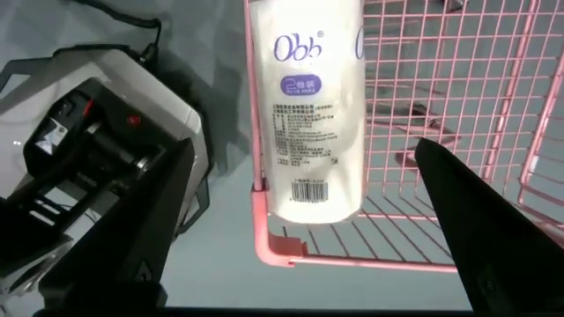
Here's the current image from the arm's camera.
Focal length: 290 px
(1) Are the camera and the spot at column 42, row 135 less than 100cm apart? Format: JSON
Solution: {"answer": true}
(2) does the spot at column 91, row 155 exceed 30cm in distance from the camera
Format: JSON
Solution: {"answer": true}
(3) Let me check the distance from the spot at column 218, row 265 to the spot at column 317, row 274. Report lengths in cm. Format: JSON
Solution: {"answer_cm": 37.6}
(4) Camera-to-spot at column 218, row 265 range (cm)? Format: JSON
Solution: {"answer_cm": 109.6}
(5) So how far away from us is the spot at column 124, row 75 in this picture (cm)? Format: JSON
Solution: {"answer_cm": 65.4}
